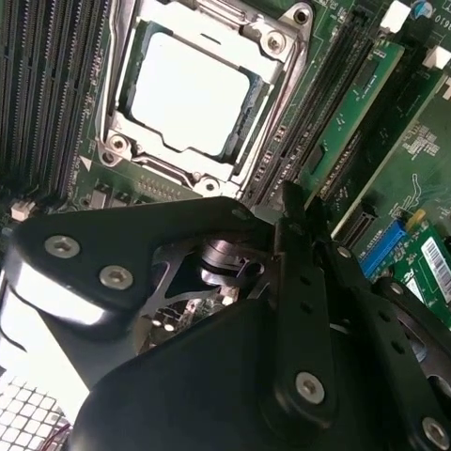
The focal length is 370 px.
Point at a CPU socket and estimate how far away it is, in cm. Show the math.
Pixel: (208, 74)
Edges: (107, 84), (288, 102)
Apparent size = √((288 − 107)² + (102 − 84)²) = 182 px
Physical size ≈ 7.9 cm
Depth = focal length × physical size ÷ apparent size = 370 × 7.9 ÷ 182 = 16.1 cm
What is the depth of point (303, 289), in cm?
9.1
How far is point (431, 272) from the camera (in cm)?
14.5
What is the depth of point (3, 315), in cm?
7.7
